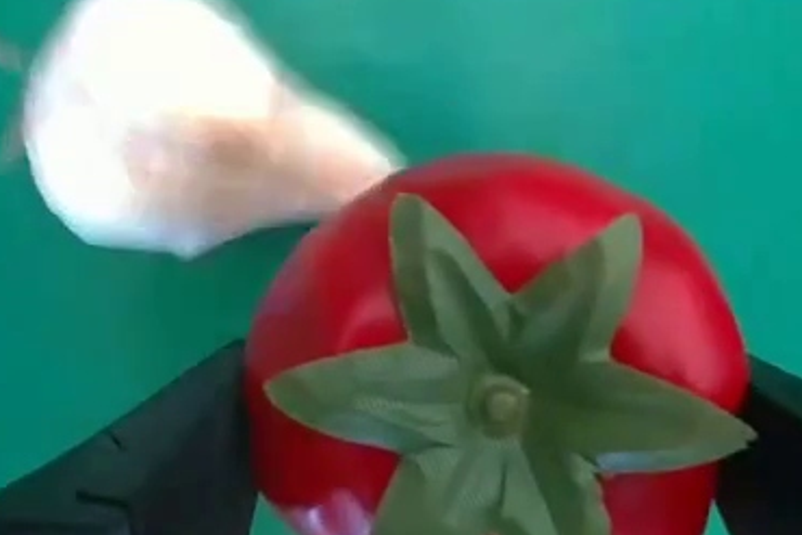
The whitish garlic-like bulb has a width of 43 mm.
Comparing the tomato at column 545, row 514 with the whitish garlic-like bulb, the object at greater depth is the whitish garlic-like bulb.
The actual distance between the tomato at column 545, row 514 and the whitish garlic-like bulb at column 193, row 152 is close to 72 mm.
